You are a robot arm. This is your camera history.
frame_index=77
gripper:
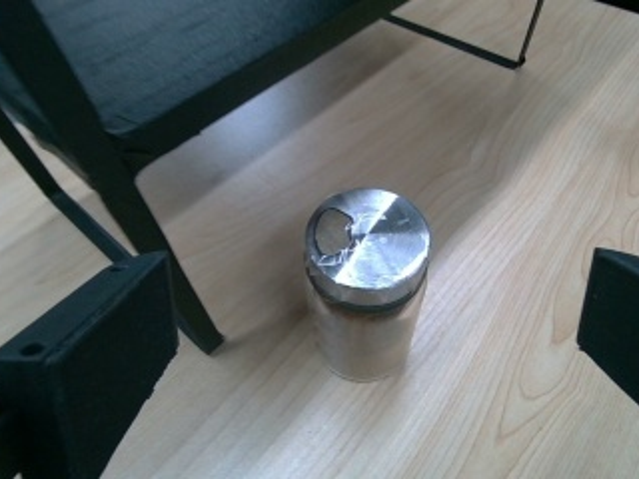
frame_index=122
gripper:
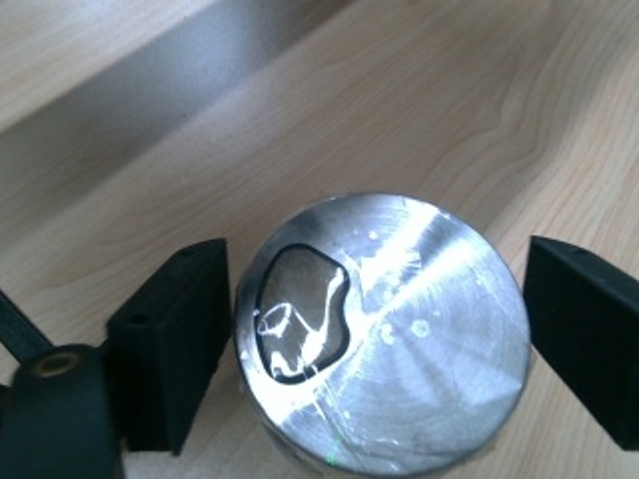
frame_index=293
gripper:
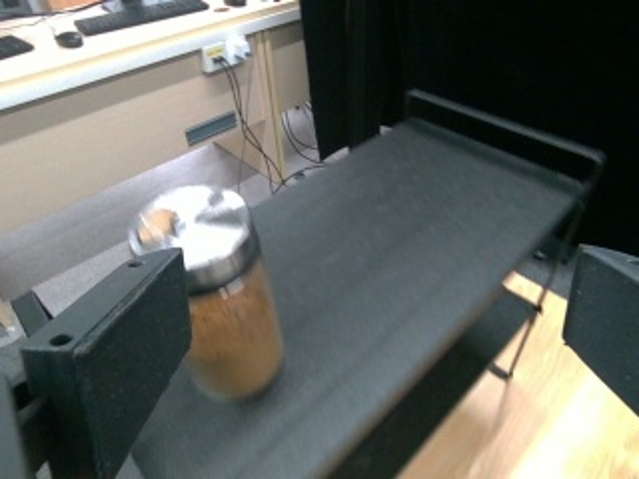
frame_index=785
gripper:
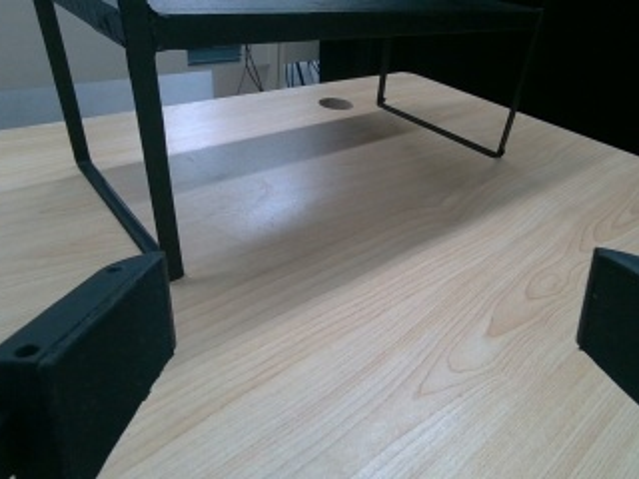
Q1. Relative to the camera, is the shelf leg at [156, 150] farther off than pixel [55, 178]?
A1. No.

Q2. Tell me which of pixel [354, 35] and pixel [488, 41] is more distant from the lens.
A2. Pixel [488, 41].

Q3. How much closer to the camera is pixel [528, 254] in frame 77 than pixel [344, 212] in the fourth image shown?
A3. 8.9 cm.

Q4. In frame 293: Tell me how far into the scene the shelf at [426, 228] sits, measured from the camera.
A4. 37.1 cm.

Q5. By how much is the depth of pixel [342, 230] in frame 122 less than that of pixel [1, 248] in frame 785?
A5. 28.5 cm.

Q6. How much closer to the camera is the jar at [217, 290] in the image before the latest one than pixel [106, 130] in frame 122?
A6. 14.8 cm.

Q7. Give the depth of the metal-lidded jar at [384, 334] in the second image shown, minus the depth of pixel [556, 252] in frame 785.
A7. -36.4 cm.

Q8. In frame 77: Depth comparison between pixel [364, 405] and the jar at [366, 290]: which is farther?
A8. Pixel [364, 405].

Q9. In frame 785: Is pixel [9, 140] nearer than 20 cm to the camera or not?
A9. No.

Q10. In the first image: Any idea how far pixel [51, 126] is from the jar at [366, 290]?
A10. 16.0 cm.

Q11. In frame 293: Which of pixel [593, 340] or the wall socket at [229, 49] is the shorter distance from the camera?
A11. Pixel [593, 340].

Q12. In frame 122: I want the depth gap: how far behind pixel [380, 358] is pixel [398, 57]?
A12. 34.1 cm.

